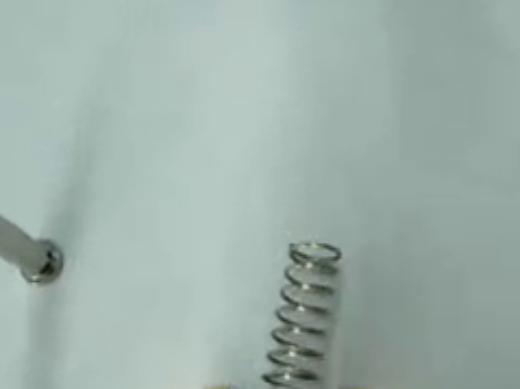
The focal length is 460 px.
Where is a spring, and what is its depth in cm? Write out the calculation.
Position in the image: (307, 294)
Edges: (276, 327), (329, 339)
Apparent size = √((329 − 276)² + (339 − 327)²) = 54 px
Actual size ≈ 1.6 cm
Depth = focal length × actual size ÷ apparent size = 460 × 1.6 ÷ 54 = 13.6 cm
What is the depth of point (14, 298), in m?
0.141
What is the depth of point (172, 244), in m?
0.147
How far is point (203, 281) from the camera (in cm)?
14.1
